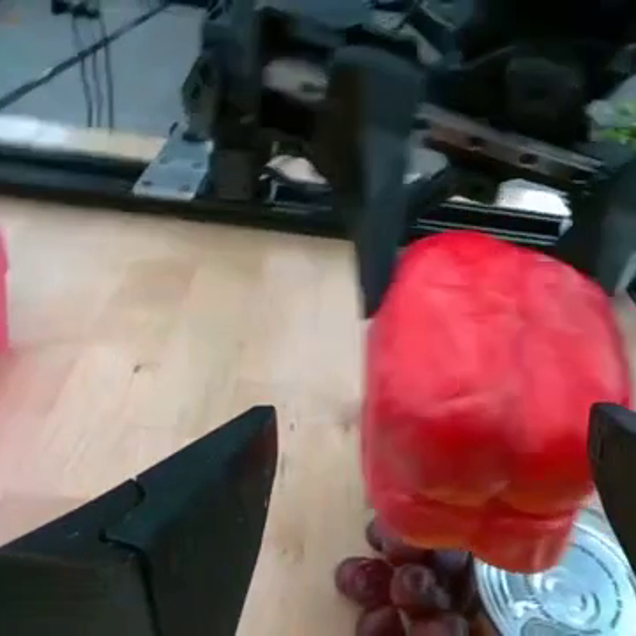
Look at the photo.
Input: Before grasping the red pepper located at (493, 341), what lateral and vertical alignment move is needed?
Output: Shift it 16 mm to the right and 7 mm up.
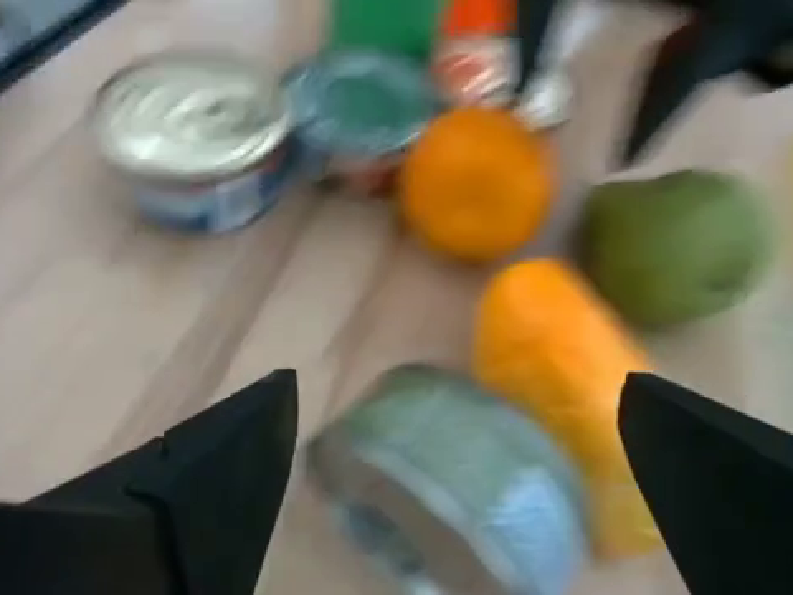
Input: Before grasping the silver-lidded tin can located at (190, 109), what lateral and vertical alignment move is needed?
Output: Shift it 109 mm to the left and 51 mm up.
